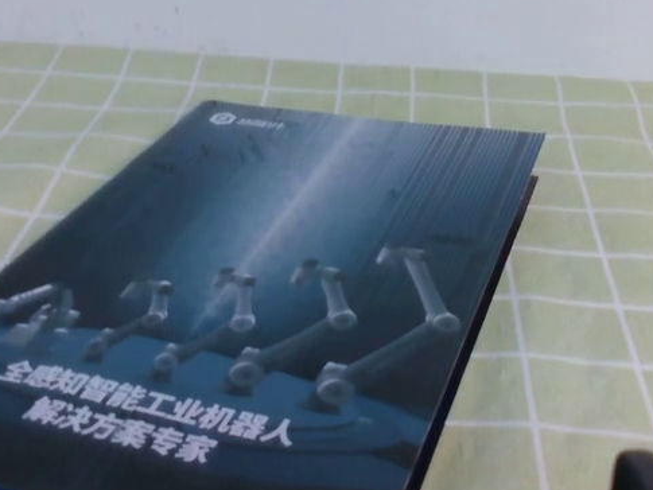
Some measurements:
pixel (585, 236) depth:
420 mm.
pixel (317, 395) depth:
302 mm.
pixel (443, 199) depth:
406 mm.
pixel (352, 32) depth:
568 mm.
